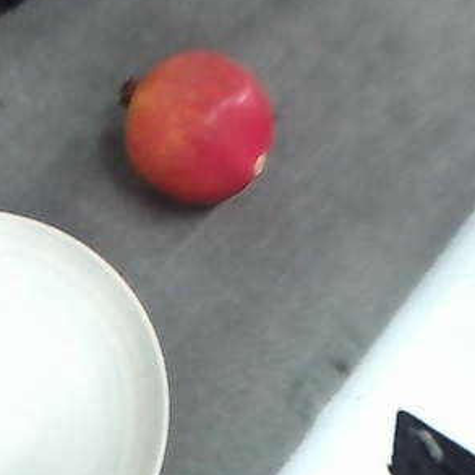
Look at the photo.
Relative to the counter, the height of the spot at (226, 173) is 1.9 inches.
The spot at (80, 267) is 0.9 inches above the counter.
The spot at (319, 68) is 0.0 inches above the counter.
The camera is 14.4 inches above the counter.
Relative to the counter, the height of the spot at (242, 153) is 2.1 inches.
